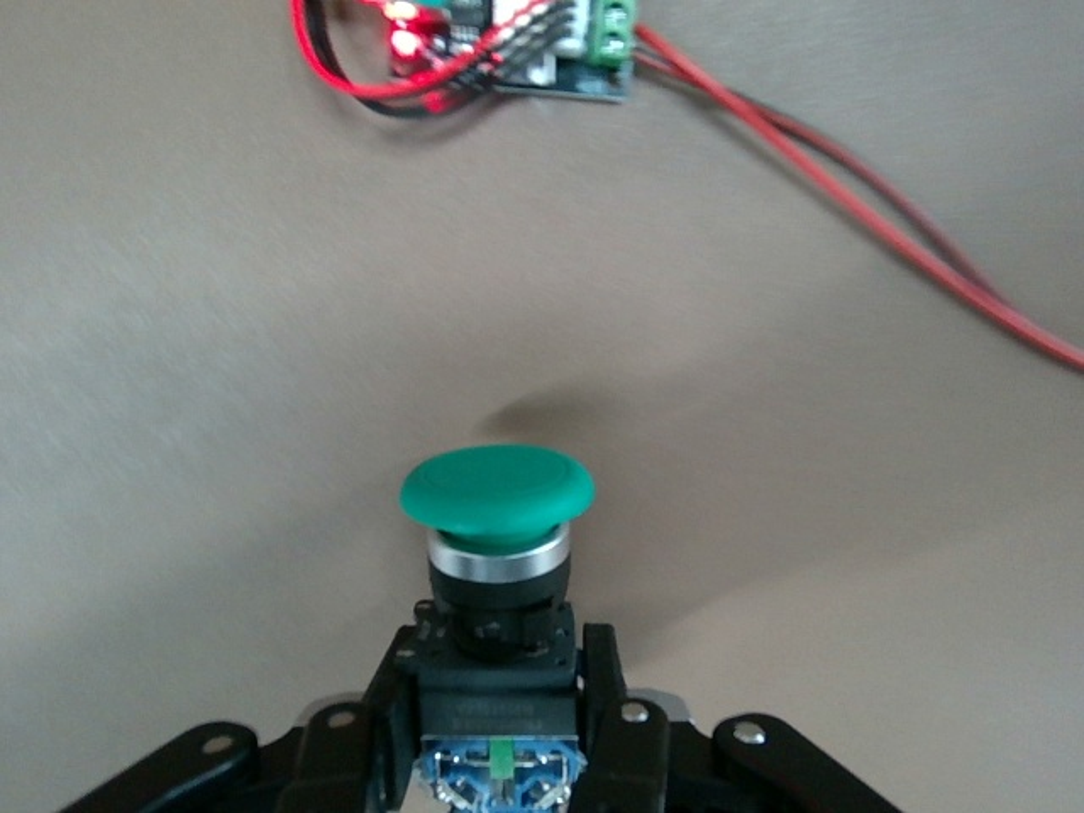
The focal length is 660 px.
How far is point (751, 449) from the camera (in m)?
0.166
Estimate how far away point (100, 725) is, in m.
0.179
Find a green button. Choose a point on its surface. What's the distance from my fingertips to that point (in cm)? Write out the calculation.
Where the fingertips would meet: pixel (506, 662), depth: about 16.4 cm
Green button: pixel (495, 498), depth: about 12.2 cm
Forward = object depth - fingertip depth = 12.2 - 16.4 = -4.2 cm
Right of the fingertips: about 0.1 cm
Down from the fingertips: about -4.7 cm
Total distance = sqrt(forward^2 + right^2 + down^2) = sqrt((-4.2)^2 + 0.1^2 + (-4.7)^2) = 6.3 cm
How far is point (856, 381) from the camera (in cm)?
16.2
